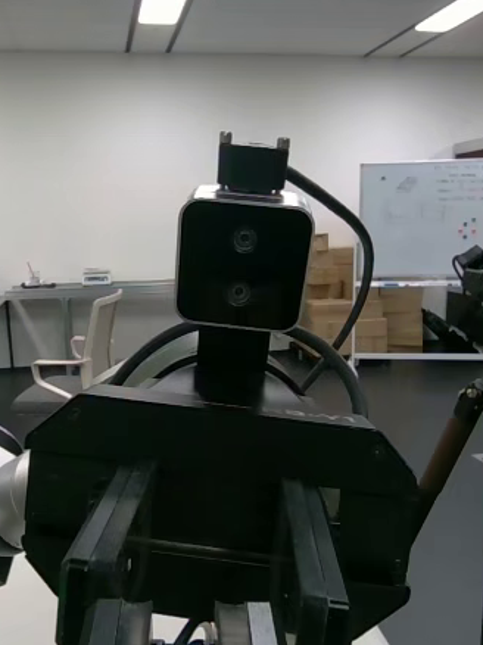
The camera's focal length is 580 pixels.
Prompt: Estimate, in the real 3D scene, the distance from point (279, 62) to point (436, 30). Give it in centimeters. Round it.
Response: 128cm

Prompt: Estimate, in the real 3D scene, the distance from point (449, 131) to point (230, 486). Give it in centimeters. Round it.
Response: 602cm

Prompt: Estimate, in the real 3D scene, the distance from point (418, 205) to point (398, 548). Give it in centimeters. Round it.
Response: 493cm

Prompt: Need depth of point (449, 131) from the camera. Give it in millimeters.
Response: 5577mm

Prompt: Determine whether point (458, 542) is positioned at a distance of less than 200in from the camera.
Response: yes

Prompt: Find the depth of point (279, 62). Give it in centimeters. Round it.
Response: 518cm

